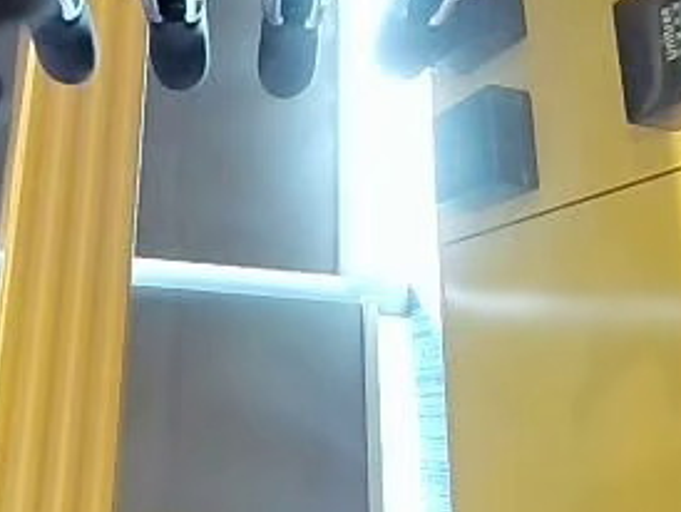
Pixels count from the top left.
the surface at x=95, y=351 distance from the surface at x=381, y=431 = 80.2cm
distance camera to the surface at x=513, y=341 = 76.1cm
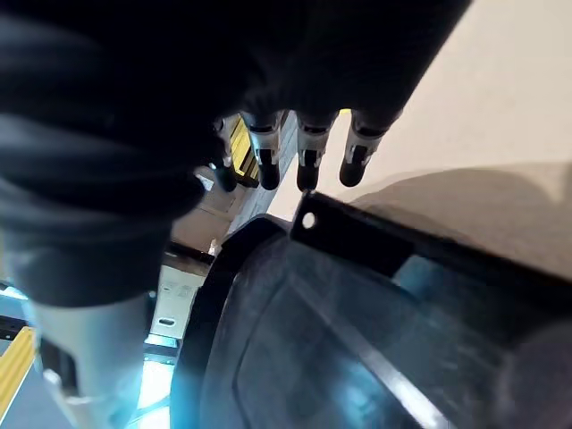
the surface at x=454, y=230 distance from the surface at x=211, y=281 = 21.0cm
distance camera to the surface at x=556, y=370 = 6.5cm
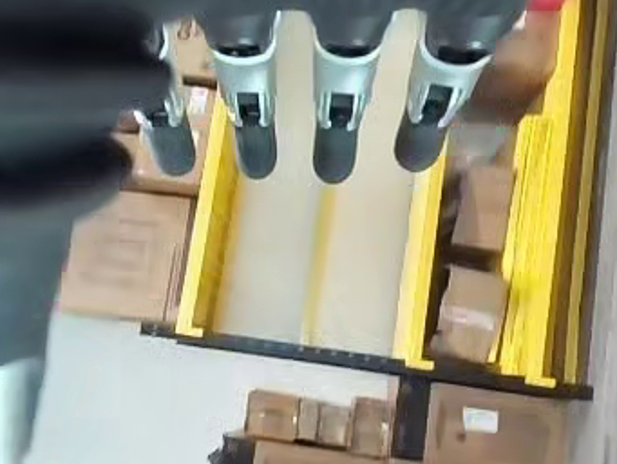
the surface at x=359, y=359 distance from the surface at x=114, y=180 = 172.3cm
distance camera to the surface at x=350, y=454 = 167.0cm
